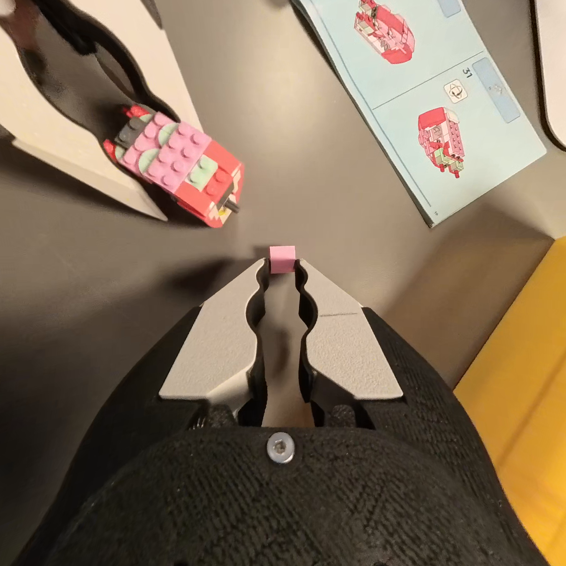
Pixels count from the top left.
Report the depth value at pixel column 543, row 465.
9.9 centimetres
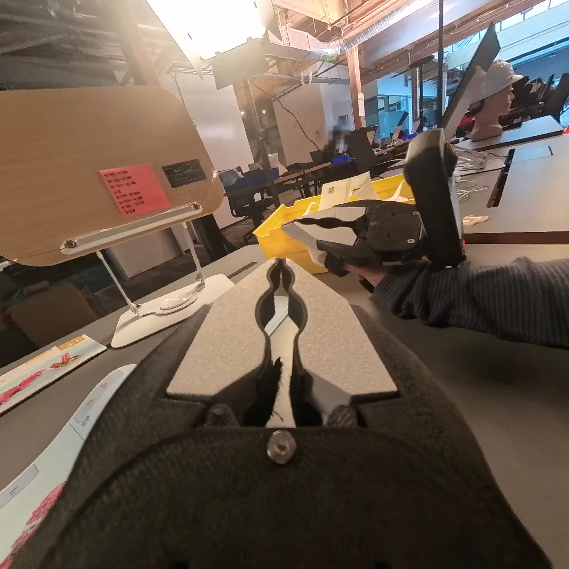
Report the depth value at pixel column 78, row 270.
346.8 centimetres
